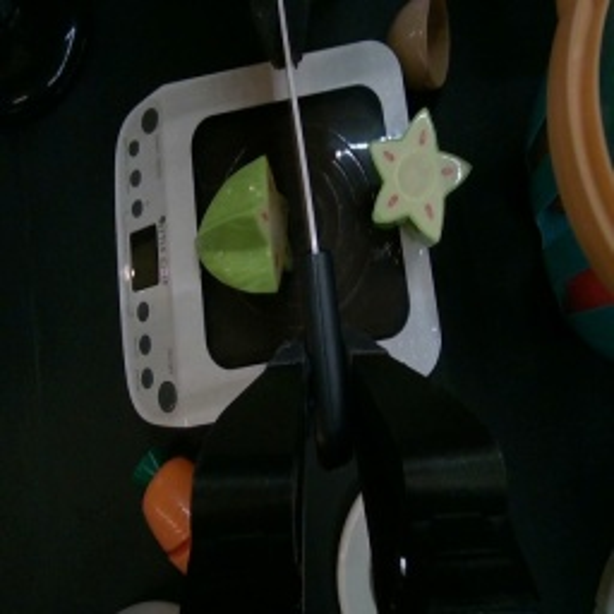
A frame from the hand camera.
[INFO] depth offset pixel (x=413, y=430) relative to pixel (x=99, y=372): -18.2 cm
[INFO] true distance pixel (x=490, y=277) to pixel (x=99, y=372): 27.4 cm
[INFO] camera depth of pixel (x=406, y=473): 7.3 cm
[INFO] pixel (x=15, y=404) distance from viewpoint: 26.2 cm
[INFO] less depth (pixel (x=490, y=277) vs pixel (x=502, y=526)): pixel (x=502, y=526)
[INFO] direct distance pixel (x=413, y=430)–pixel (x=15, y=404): 29.3 cm
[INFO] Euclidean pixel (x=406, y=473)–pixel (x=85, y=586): 26.0 cm
